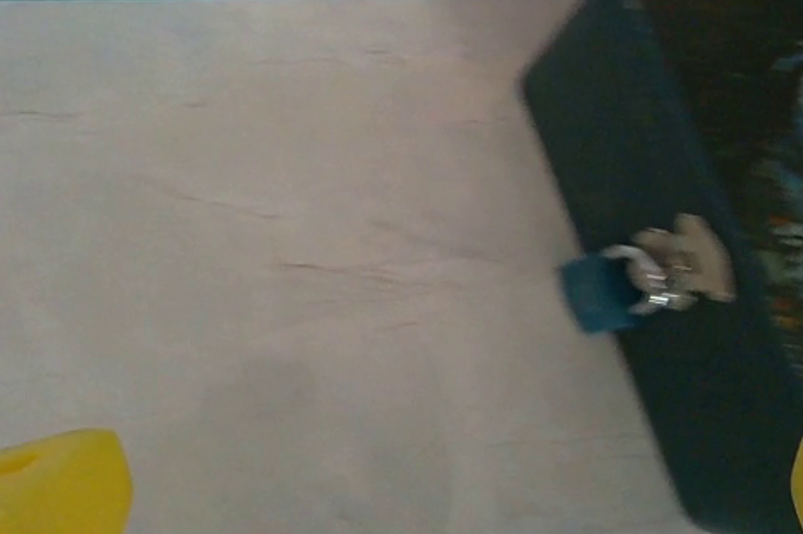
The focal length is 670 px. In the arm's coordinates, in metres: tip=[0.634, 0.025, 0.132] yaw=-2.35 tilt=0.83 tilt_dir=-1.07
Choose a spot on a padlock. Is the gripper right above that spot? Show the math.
Padlock: pixel (601, 290)
Where the gripper would land: (348, 448)
Gap right in the image ≈ 0.073 m
Gap up in the image ≈ 0.046 m
Image right, in the arm's axes = (cos(yaw), sin(yaw)) = (cos(-2.35), sin(-2.35)) = (-0.703, -0.711)
Image up, in the arm's axes = (-sin(yaw), cos(yaw)) = (0.711, -0.703)
Move = gap right × image right + gap up × image up = 0.073 × (-0.703, -0.711) + 0.046 × (0.711, -0.703) = (-0.019, -0.084) m
Target = tip + move = (0.634, 0.025) + (-0.019, -0.084) = (0.615, -0.059) m
Length of the move = √((-0.019)² + (-0.084)²) = 0.086 m
Lined up (within 0.02 m)? 0.086 ≥ 0.02, so no
